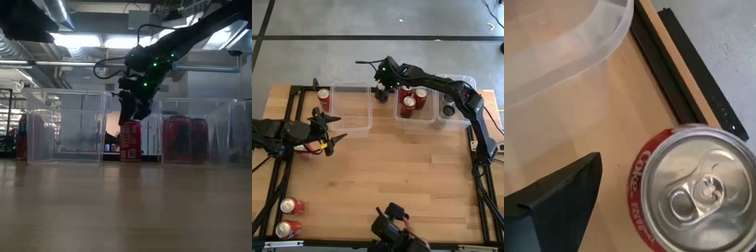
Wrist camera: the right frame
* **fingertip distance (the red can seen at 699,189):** 19 millimetres.
